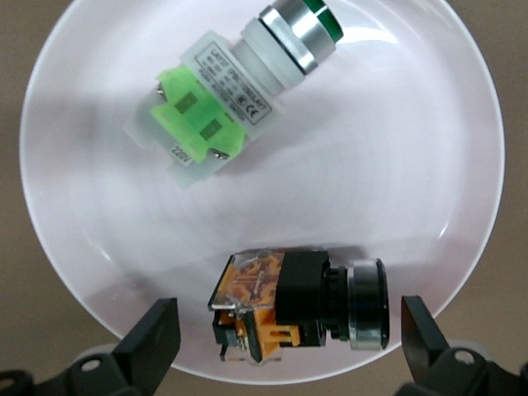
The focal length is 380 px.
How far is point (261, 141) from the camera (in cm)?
15.8
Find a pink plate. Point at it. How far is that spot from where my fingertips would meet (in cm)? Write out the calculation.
Where the fingertips would meet: pixel (289, 303), depth ~ 16.4 cm
Pink plate: pixel (439, 126), depth ~ 15.6 cm
Ahead = object depth - fingertip depth = 15.6 - 16.4 = -0.8 cm
Right of the fingertips ~ 6.3 cm
Down from the fingertips ~ -7.6 cm
Straight-line distance = sqrt(ahead**2 + right**2 + down**2) = sqrt((-0.8)**2 + 6.3**2 + (-7.6)**2) = 9.9 cm
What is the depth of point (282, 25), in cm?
12.7
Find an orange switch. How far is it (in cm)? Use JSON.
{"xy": [298, 305], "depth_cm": 14.1}
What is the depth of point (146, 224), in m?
0.162
